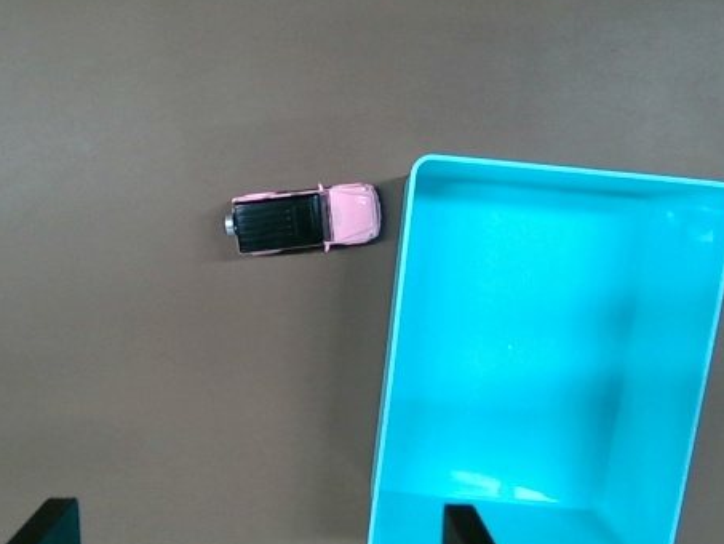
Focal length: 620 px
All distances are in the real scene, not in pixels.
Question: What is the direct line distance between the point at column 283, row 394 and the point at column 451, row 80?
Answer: About 12.5 in, straight-line.

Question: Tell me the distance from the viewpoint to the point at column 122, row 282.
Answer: Estimated at 21.6 in.

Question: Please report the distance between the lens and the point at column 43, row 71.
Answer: I'd say 20.6 in.

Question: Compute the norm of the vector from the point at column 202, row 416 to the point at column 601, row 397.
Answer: I get 14.5 in.

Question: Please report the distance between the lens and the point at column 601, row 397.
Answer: 22.9 in, roughly.

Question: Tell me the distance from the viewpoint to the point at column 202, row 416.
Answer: Somewhere near 22.4 in.

